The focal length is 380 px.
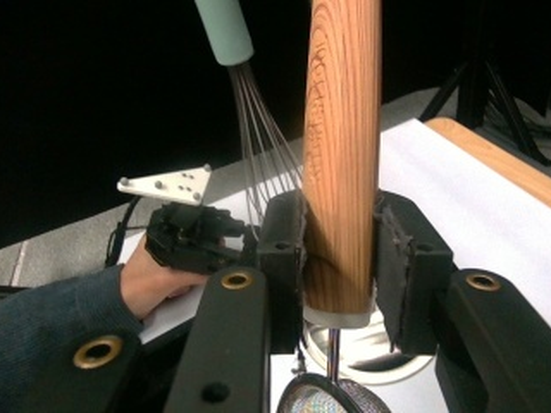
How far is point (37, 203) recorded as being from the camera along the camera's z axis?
1269mm

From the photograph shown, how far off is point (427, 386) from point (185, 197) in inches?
10.67

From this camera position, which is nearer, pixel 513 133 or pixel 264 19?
pixel 264 19

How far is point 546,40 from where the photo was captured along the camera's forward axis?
113.2cm

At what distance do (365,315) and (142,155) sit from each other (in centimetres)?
129.4

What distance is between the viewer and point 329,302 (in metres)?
0.097

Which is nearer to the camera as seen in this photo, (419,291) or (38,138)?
(419,291)

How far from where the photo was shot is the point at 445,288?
0.242 ft

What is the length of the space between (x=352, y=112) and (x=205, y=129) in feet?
4.154

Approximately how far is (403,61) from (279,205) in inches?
58.28

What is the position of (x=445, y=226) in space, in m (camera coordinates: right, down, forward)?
(0.201, 0.023, 0.430)

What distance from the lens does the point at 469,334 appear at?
0.199ft

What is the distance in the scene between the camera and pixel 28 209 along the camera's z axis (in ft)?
4.164

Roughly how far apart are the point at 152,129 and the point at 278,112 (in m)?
0.442

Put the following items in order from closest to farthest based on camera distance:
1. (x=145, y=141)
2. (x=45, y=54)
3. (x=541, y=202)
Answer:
(x=541, y=202) < (x=45, y=54) < (x=145, y=141)

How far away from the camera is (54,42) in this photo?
99.8cm

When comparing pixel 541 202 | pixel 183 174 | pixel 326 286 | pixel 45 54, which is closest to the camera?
pixel 326 286

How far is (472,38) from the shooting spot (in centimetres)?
123.9

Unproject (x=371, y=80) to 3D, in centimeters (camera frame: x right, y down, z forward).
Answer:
(2.5, -3.3, 9.6)

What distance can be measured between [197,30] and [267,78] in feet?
0.923

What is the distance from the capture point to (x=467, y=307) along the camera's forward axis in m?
0.063

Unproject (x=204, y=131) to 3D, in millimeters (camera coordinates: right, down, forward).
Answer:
(-244, -259, 1313)

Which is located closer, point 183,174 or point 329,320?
point 329,320
